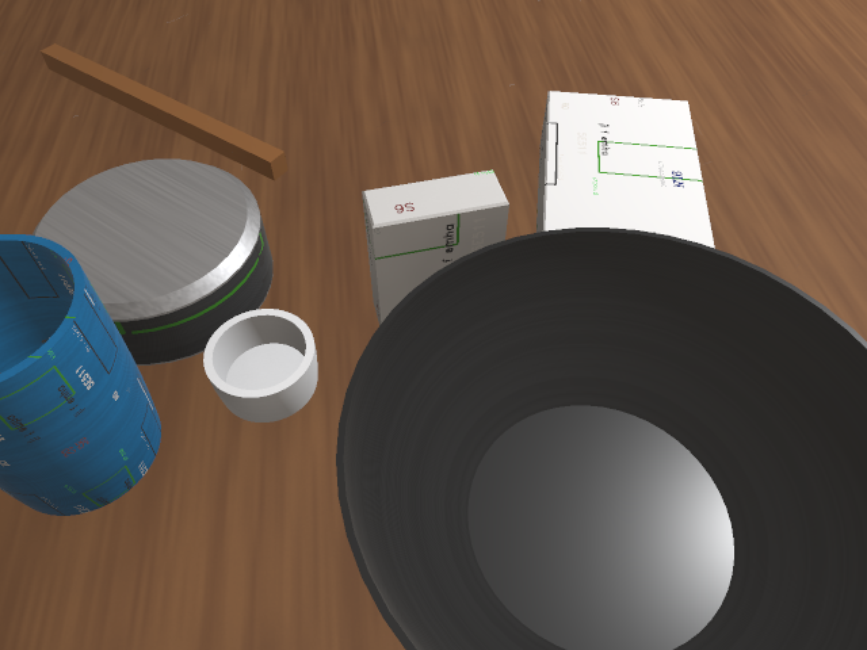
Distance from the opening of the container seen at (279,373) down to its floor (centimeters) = 1.6
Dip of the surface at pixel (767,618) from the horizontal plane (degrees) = 46
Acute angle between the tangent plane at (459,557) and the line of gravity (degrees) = 47
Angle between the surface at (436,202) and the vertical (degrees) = 90
